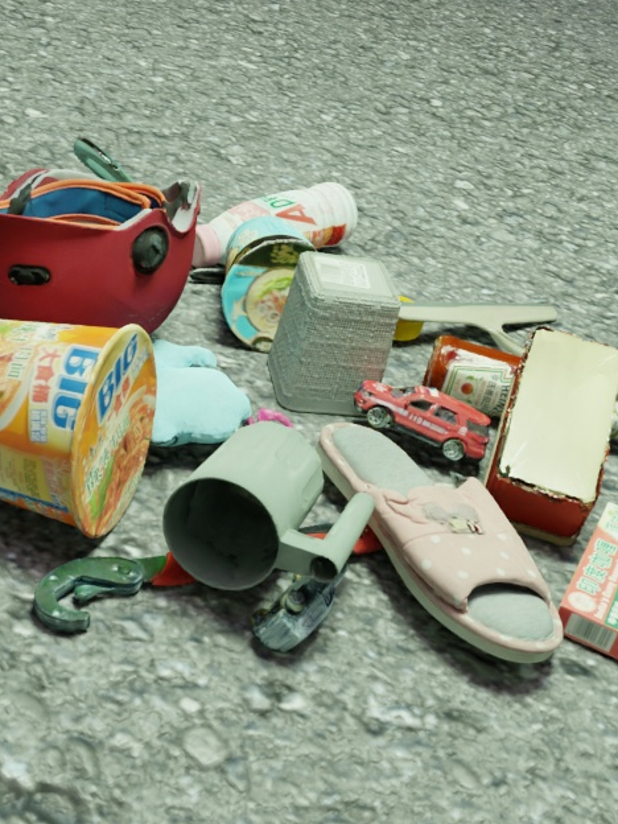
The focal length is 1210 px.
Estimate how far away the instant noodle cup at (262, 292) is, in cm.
113.6
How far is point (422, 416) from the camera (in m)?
0.992
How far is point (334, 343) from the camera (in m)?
1.003
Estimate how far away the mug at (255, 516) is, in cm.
82.6
